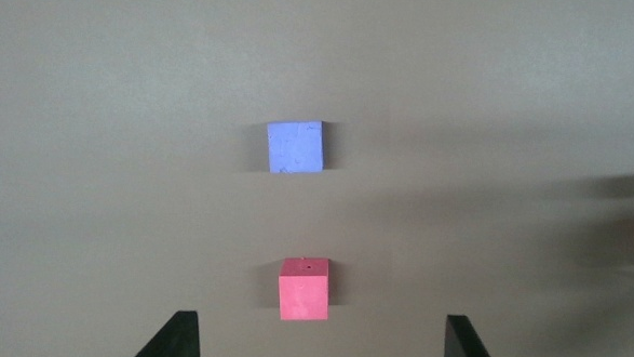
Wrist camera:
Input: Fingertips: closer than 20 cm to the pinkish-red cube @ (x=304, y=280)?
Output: no
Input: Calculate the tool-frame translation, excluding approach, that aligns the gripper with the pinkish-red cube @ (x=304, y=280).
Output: left by 1.8 in; down by 3.6 in
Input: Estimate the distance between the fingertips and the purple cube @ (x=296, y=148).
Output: 13.3 in
